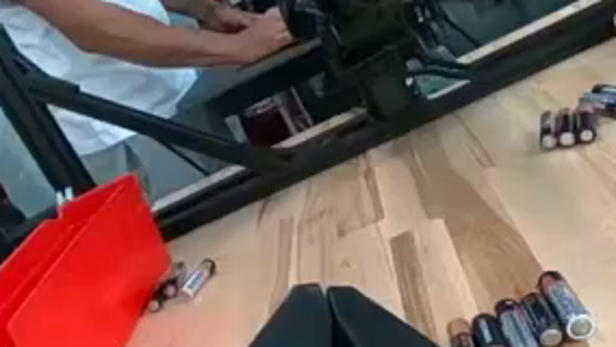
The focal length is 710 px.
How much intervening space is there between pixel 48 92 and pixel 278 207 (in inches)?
10.29

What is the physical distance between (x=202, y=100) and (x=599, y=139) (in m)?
0.82

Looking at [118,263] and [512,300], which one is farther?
[118,263]

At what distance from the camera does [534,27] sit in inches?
33.36

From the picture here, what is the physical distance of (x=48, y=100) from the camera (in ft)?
2.31

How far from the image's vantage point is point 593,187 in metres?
0.48

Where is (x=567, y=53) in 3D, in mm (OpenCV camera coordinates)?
(261, -121, 732)

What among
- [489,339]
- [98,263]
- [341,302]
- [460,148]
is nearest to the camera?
[341,302]

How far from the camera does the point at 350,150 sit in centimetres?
77.0

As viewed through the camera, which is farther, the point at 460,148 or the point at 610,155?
the point at 460,148

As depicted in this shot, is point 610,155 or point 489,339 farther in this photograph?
point 610,155

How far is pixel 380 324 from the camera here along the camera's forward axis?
0.09m

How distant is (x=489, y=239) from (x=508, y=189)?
6.7 centimetres

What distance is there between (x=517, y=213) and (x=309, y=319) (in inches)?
17.06

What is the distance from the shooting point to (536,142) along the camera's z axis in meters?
0.59

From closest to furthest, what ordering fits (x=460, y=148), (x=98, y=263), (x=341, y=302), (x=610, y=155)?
(x=341, y=302) < (x=610, y=155) < (x=98, y=263) < (x=460, y=148)

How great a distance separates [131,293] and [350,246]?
0.21m

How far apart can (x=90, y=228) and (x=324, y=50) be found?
0.30m

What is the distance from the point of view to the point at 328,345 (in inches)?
3.32

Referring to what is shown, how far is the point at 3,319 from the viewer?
0.59 meters

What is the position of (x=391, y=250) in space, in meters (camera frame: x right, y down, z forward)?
(0.062, 0.058, 0.535)

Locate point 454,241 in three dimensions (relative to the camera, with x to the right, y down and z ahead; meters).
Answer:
(0.103, 0.049, 0.505)

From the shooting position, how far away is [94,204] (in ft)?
2.31
